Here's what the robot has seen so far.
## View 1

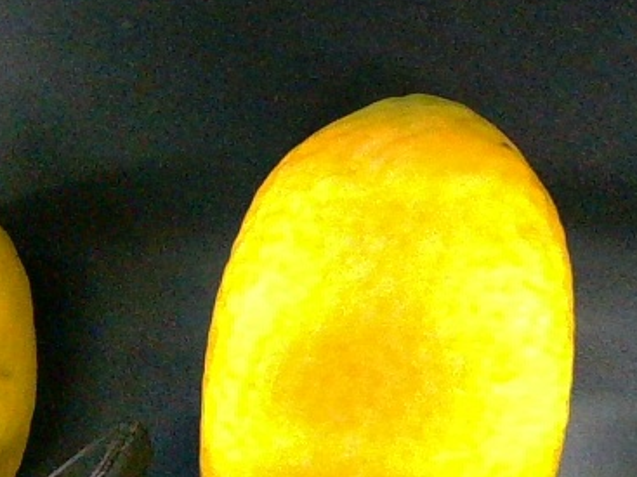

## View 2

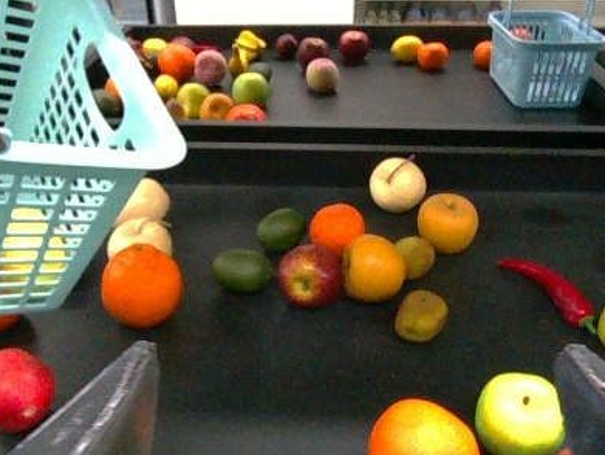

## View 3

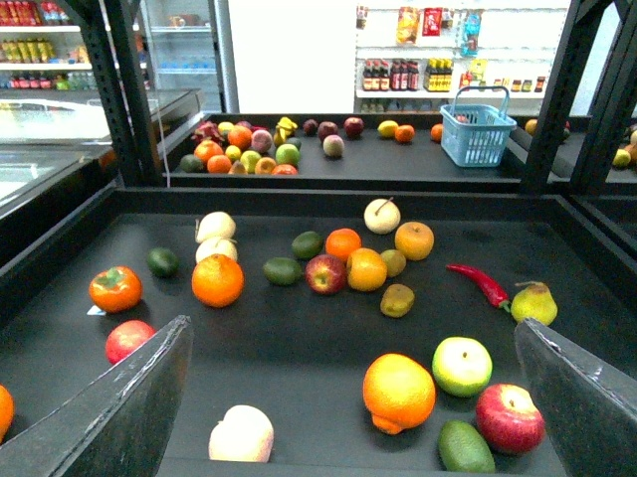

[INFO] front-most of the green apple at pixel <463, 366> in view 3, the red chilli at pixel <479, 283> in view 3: The green apple.
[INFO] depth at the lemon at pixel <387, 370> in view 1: 8 centimetres.
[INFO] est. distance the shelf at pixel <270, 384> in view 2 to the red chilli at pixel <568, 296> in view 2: 39 centimetres.
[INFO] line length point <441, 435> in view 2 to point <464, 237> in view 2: 41 centimetres.
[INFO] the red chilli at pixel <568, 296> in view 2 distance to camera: 77 centimetres.
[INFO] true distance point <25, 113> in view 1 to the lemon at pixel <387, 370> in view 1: 10 centimetres.
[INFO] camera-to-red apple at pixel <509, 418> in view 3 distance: 48 centimetres.
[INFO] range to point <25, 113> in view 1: 14 centimetres.
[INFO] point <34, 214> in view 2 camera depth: 42 centimetres.
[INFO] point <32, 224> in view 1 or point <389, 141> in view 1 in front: Point <389, 141> in view 1.
